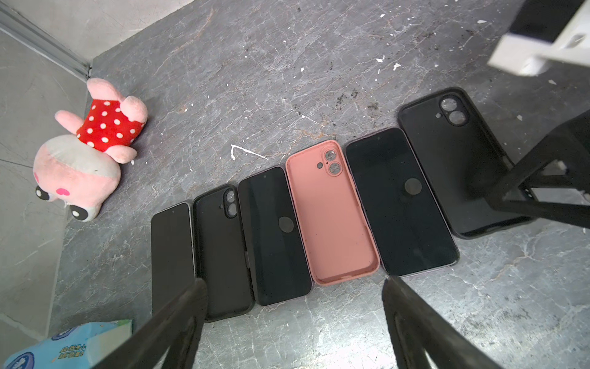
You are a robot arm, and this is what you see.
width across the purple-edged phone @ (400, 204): 0.073 meters.
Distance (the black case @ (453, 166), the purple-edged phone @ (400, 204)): 0.069 meters.
